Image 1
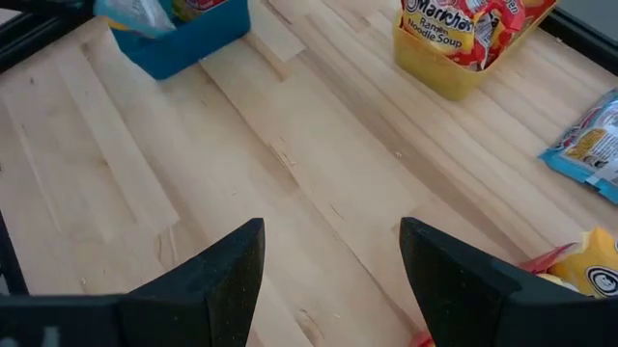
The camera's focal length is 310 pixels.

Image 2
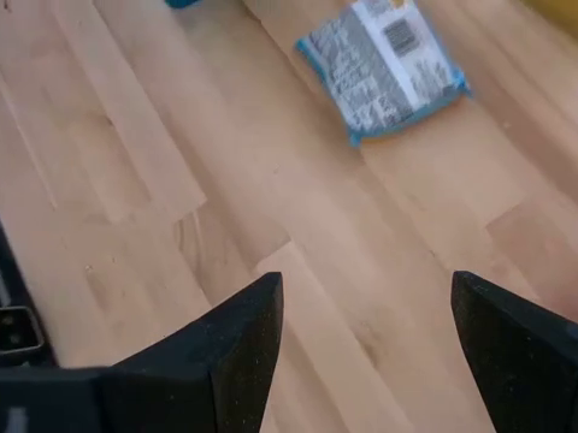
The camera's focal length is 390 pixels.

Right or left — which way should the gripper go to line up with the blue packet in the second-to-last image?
right
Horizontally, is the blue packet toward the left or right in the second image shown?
right
